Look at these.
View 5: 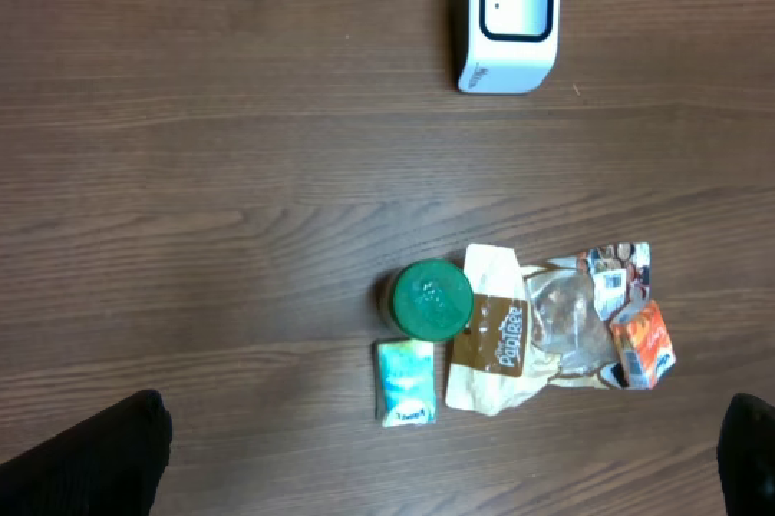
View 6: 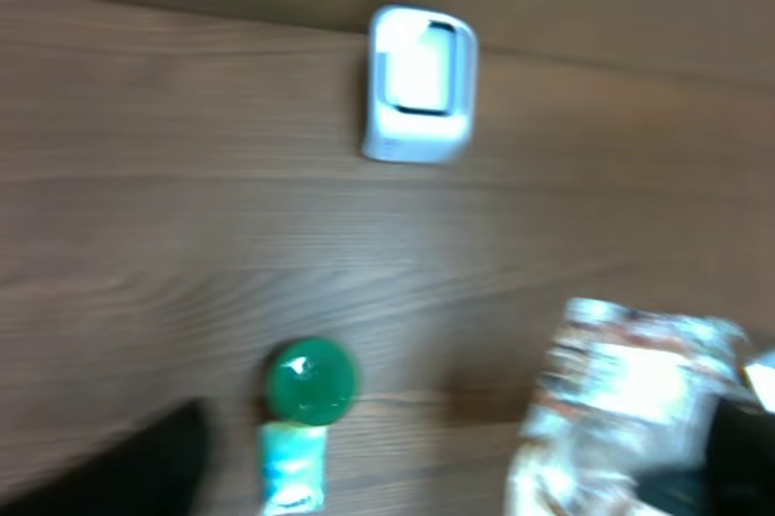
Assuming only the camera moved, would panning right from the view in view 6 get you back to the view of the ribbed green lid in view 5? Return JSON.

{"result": "no"}

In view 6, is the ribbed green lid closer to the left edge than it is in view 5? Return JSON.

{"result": "yes"}

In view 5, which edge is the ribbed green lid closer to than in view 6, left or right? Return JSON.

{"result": "right"}

